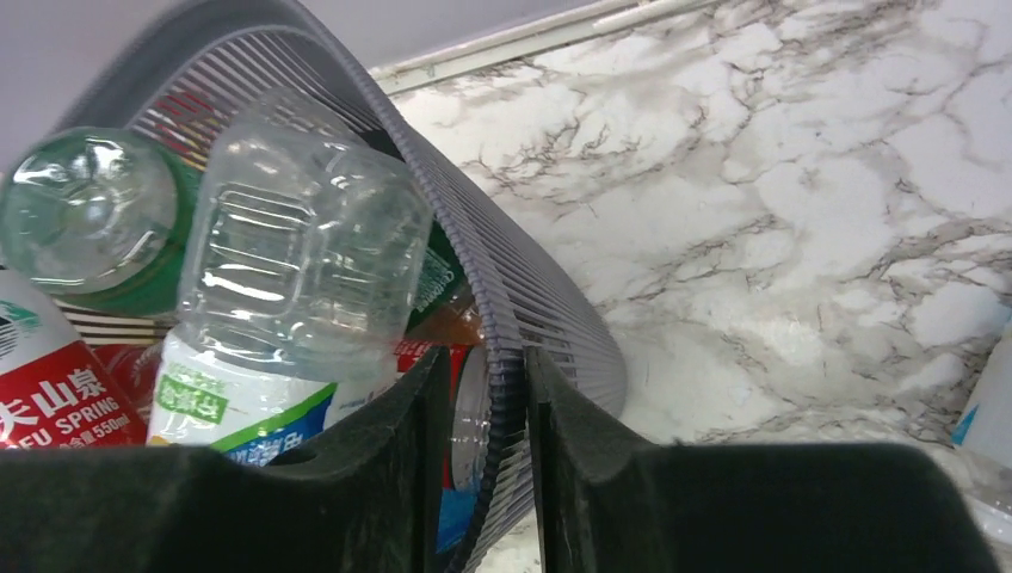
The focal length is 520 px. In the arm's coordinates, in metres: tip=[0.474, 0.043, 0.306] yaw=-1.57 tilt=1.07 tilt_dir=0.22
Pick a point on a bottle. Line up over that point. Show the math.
Bottle: at (96, 191)
Spot straight below the gripper: (630, 363)
Error right in the image ~ -0.109 m
Error up in the image ~ 0.049 m
Image right, in the arm's axes = (cos(yaw), sin(yaw)) = (cos(-1.57), sin(-1.57)) = (0.001, -1.000)
Image up, in the arm's axes = (-sin(yaw), cos(yaw)) = (1.000, 0.001)
Move = error right * image right + error up * image up = -0.109 * (0.001, -1.000) + 0.049 * (1.000, 0.001) = (0.049, 0.109) m
Target = tip + move = (0.474, 0.043) + (0.049, 0.109) = (0.523, 0.152) m
Distance to move = sqrt(0.049**2 + 0.109**2) = 0.120 m
Lined up before the move (within 0.02 m)? 0.120 >= 0.02, so no
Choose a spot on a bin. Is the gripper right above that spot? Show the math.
Bin: at (226, 48)
Spot straight below the gripper: (630, 363)
Error right in the image ~ -0.105 m
Error up in the image ~ 0.118 m
Image right, in the arm's axes = (cos(yaw), sin(yaw)) = (cos(-1.57), sin(-1.57)) = (0.001, -1.000)
Image up, in the arm's axes = (-sin(yaw), cos(yaw)) = (1.000, 0.001)
Move = error right * image right + error up * image up = -0.105 * (0.001, -1.000) + 0.118 * (1.000, 0.001) = (0.118, 0.105) m
Target = tip + move = (0.474, 0.043) + (0.118, 0.105) = (0.592, 0.148) m
Distance to move = sqrt(0.118**2 + 0.105**2) = 0.158 m
Lined up (within 0.02 m)? 0.158 >= 0.02, so no
